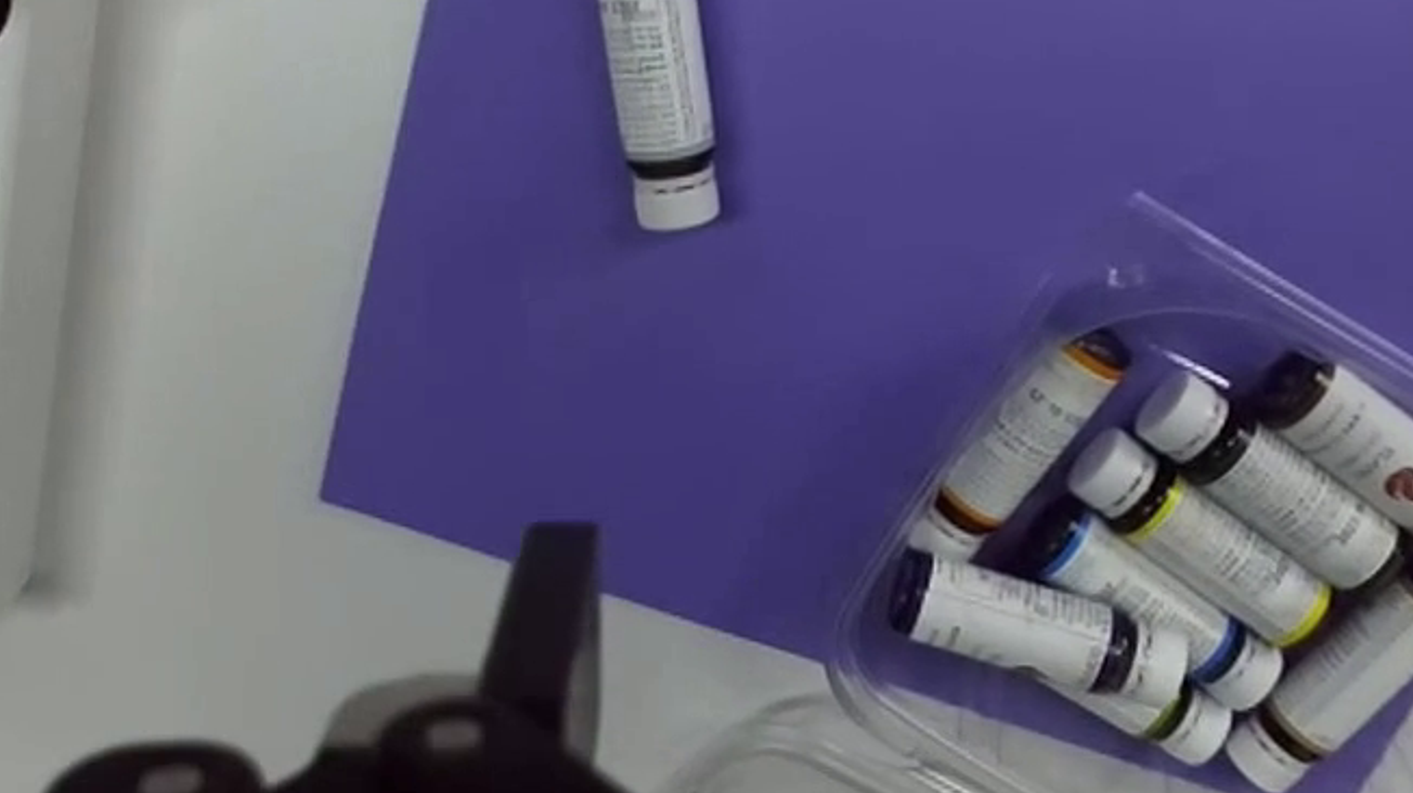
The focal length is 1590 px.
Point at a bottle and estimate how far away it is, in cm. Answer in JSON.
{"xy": [1242, 462], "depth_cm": 41.5}
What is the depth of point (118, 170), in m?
0.442
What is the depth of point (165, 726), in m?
0.522
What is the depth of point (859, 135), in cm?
41.6
